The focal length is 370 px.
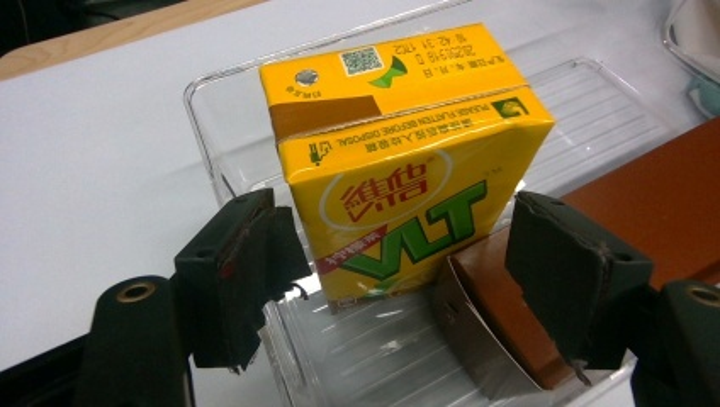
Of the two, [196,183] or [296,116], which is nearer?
[296,116]

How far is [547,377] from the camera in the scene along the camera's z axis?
0.341ft

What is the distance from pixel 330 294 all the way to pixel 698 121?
25.2 cm

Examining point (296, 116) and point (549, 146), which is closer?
point (296, 116)

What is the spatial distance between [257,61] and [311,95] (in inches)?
7.95

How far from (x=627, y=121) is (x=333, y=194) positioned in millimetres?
235

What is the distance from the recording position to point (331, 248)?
0.091 m

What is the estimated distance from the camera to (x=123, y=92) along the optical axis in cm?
26.1

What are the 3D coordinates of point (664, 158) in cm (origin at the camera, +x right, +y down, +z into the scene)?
(11.9, -1.8, 14.2)

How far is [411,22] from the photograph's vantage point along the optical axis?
0.293 m

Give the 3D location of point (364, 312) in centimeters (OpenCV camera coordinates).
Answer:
(0.2, 5.1, 17.4)

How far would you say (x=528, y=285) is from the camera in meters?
0.089

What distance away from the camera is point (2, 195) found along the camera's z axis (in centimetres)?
21.6

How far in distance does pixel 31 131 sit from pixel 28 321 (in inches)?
5.39

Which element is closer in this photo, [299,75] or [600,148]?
[299,75]

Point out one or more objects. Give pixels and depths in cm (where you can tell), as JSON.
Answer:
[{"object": "brown box", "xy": [663, 194], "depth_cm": 13.4}, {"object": "clear plastic tray", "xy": [211, 111]}, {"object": "yellow drink carton", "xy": [408, 170], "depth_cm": 8.5}]

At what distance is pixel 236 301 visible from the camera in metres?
0.074

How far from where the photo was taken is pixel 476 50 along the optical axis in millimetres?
96
